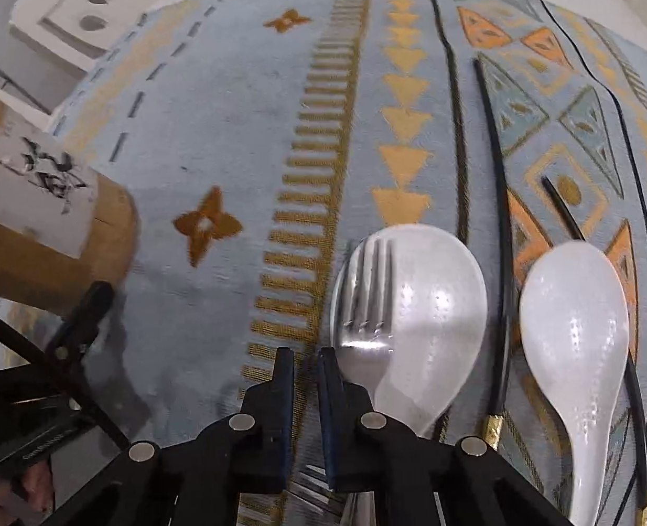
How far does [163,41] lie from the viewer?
0.246 meters

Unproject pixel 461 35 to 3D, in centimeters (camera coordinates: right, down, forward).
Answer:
(10.7, -17.1, 18.2)

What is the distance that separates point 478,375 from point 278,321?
8.9 centimetres

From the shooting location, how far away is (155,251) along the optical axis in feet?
0.527

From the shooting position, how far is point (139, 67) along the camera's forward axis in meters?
0.233

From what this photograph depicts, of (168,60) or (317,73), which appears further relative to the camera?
(168,60)

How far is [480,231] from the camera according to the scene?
13.4 cm

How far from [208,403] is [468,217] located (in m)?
0.146

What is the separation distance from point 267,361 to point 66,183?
12.8 centimetres

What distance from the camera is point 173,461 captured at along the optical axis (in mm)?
61

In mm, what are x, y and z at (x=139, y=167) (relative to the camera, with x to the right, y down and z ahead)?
(-120, -65, 183)

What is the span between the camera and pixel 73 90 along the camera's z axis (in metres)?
0.257

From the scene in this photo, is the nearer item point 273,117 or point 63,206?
point 63,206

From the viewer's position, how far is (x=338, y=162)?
15.5 centimetres

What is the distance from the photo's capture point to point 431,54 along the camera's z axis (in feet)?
0.546

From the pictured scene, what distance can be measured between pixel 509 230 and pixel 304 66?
0.155 m

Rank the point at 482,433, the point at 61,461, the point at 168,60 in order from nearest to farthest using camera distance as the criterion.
the point at 482,433 → the point at 61,461 → the point at 168,60

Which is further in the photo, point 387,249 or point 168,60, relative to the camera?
point 168,60

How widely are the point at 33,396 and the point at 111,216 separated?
0.335 ft

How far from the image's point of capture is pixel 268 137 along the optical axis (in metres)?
0.168

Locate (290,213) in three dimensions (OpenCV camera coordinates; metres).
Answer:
(-0.015, -0.023, 0.151)

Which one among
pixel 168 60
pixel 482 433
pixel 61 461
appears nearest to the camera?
pixel 482 433

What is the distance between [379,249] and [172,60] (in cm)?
24.9
